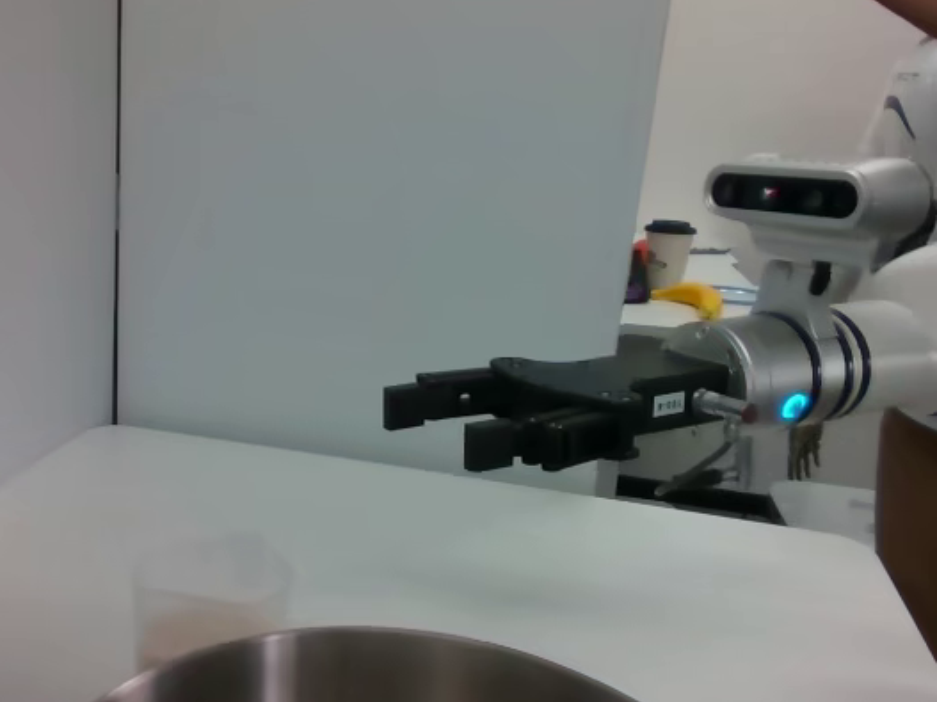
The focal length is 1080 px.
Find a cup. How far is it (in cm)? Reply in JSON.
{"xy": [212, 601], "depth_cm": 45.9}
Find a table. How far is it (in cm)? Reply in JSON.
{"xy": [653, 619], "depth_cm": 63.3}
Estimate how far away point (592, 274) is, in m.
0.81
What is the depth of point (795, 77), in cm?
252.9
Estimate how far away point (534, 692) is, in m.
0.41
